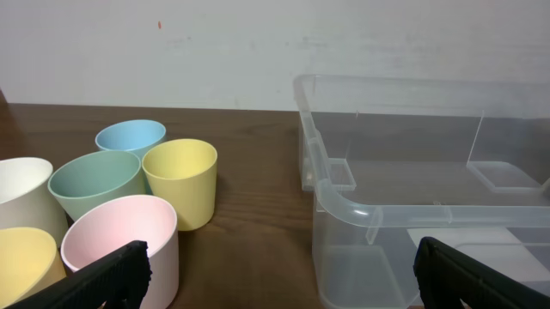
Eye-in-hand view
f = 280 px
| gripper advance to level with the container located at (x=424, y=154) | 33 cm |
| Euclidean distance to the yellow cup located at (x=180, y=162) from fingertips | 26 cm |
| jaw tip to the light blue cup located at (x=134, y=136) distance | 33 cm |
